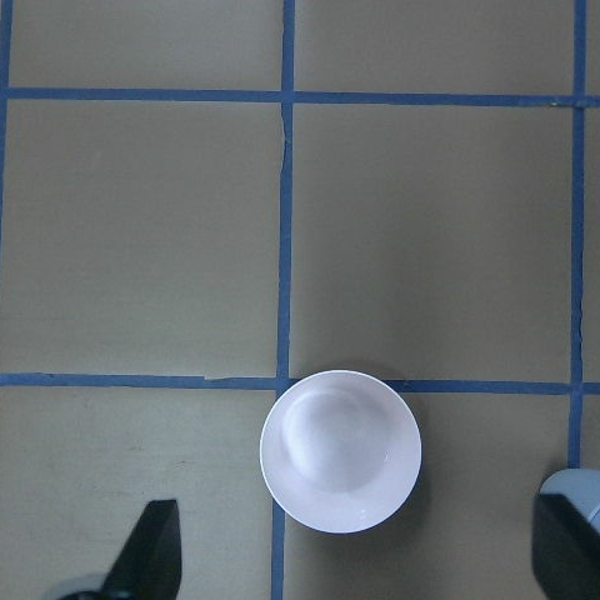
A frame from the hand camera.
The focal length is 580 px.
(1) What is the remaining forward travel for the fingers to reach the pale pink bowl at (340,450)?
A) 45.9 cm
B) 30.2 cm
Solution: B)
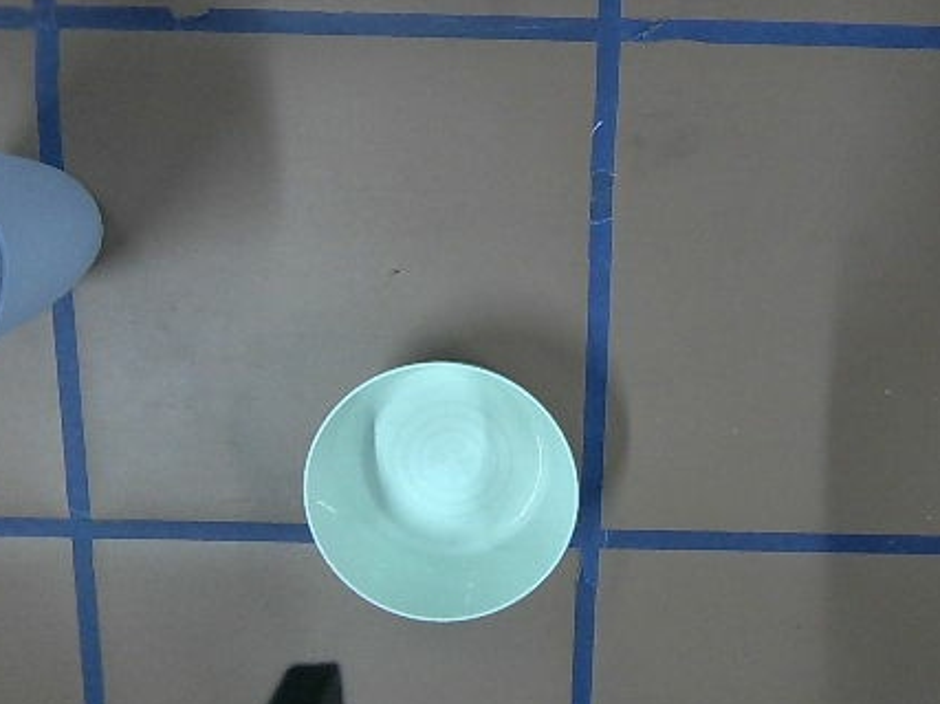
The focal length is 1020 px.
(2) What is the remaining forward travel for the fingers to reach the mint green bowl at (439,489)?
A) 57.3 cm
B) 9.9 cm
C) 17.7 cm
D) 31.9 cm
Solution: D)
